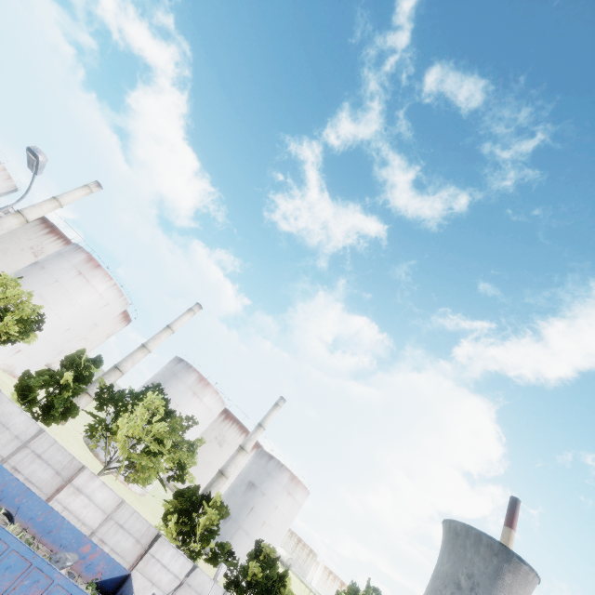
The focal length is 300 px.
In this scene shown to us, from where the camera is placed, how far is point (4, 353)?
38219 millimetres

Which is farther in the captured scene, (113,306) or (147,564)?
(113,306)

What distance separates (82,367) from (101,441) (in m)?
27.8

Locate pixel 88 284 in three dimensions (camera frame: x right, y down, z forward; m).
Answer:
(-30.93, -1.86, 44.09)

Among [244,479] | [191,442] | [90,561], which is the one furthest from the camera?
[244,479]

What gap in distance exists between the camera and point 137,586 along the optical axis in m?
16.9

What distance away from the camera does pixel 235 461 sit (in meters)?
50.1

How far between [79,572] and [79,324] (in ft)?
127

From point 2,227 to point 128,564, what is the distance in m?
45.2

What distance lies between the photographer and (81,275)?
43.7m

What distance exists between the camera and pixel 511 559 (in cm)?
7900

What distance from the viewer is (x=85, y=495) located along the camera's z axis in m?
16.7

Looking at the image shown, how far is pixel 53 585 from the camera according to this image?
34.3ft

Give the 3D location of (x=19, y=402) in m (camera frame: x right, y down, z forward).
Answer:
(-18.16, 6.84, 19.47)

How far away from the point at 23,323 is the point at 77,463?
10349mm

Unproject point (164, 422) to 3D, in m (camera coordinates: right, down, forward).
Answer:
(-9.33, 8.74, 20.80)

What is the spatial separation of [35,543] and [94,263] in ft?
133

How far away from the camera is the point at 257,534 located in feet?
161

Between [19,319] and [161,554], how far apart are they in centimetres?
1736

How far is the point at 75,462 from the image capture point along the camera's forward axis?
1662cm

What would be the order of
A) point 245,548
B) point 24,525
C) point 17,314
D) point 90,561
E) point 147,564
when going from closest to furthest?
point 24,525
point 90,561
point 147,564
point 17,314
point 245,548

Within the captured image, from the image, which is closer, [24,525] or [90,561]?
[24,525]

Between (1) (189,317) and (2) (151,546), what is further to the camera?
(1) (189,317)
